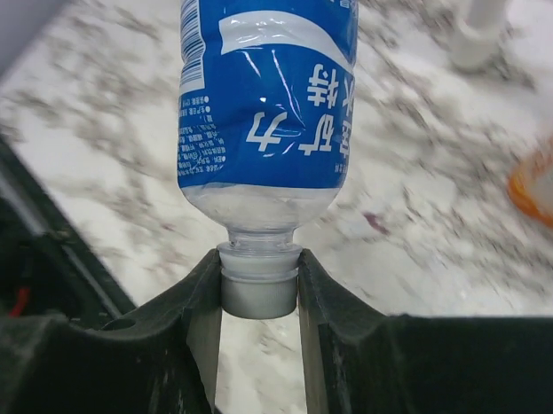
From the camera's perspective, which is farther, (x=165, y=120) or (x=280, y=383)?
(x=165, y=120)

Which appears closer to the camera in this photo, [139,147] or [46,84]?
[139,147]

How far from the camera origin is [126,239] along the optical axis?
0.363m

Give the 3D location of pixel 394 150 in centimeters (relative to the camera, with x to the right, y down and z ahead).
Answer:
(10.4, -5.0, 30.7)

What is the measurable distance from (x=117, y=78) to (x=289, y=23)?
39.9 centimetres

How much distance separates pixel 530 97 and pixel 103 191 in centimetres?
42.4

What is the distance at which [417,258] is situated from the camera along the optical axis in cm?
27.9

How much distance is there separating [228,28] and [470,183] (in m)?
0.253

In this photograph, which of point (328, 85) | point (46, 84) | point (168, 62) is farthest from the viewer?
point (46, 84)

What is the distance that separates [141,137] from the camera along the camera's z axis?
392 mm

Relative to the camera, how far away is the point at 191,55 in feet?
0.363

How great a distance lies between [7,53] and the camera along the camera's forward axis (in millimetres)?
501

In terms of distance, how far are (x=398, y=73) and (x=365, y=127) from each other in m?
0.061

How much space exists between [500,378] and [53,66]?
581mm

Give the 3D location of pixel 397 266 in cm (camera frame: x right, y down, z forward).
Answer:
(9.8, 4.8, 28.2)

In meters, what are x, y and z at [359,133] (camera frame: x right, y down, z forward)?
(0.076, -0.068, 0.320)

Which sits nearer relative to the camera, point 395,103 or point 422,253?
point 422,253

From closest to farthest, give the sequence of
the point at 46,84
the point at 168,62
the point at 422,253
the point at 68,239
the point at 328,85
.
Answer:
the point at 328,85 → the point at 422,253 → the point at 68,239 → the point at 168,62 → the point at 46,84

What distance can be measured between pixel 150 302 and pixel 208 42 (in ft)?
0.250

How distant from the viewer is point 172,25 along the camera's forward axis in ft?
1.389

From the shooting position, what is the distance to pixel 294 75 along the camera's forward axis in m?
0.099

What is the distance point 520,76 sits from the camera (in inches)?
11.51

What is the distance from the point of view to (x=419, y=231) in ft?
0.931
